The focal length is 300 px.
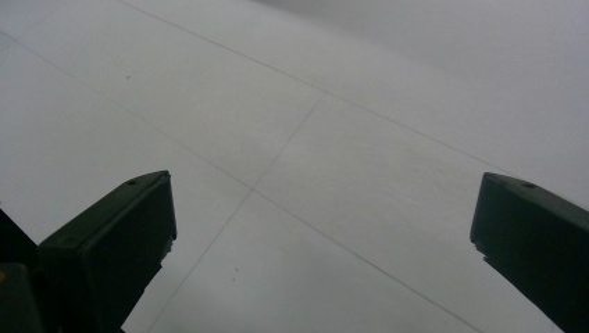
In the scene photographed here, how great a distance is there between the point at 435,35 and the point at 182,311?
0.269m

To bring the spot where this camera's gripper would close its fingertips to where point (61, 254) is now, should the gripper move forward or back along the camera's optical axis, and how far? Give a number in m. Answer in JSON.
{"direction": "back", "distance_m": 0.057}

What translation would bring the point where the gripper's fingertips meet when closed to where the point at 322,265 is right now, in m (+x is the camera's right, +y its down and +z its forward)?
(0.008, 0.049, 0.064)

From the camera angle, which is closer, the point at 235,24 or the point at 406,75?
the point at 406,75

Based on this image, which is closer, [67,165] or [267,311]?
[267,311]

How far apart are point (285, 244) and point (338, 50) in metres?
0.160

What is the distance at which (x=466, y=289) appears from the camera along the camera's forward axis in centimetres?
16.2

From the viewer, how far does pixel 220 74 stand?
0.249 meters

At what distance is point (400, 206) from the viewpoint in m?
0.186

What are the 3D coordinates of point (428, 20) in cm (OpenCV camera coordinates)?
(11.2, -12.3, 24.9)

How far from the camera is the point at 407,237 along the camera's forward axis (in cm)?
17.7

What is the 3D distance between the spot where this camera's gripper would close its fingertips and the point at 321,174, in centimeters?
8.9

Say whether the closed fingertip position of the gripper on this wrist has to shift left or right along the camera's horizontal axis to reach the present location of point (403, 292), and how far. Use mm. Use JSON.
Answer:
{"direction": "right", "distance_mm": 52}

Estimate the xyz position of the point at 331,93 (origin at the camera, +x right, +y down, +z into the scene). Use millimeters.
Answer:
(29, -56, 227)

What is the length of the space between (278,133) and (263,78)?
5.5 cm

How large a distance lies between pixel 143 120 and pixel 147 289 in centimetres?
12.8

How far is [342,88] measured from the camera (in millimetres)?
228

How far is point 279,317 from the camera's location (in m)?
0.167

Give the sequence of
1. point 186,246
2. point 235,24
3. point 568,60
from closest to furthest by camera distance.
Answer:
point 186,246 < point 568,60 < point 235,24

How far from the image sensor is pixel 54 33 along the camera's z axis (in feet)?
0.974

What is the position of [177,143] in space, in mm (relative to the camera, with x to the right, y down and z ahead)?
(-87, -18, 224)

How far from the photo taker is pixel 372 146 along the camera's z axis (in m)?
0.205

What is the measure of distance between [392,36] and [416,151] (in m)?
0.107

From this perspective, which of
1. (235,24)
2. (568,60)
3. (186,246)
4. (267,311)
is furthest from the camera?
(235,24)

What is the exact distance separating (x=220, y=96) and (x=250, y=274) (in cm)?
13.8

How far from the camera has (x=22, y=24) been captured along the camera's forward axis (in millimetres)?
310
